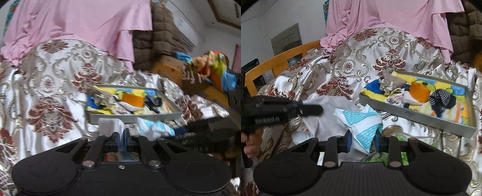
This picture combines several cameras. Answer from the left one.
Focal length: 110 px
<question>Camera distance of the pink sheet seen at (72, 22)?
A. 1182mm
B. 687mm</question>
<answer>B</answer>
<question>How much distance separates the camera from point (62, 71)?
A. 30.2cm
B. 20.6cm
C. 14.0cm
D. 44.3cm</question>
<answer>D</answer>
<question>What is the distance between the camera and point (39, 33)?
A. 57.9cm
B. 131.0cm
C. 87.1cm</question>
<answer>A</answer>
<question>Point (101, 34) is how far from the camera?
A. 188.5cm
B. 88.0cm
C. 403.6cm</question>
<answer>B</answer>
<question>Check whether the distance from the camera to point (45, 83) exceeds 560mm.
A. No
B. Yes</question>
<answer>A</answer>
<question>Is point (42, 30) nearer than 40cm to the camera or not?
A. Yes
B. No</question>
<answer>B</answer>
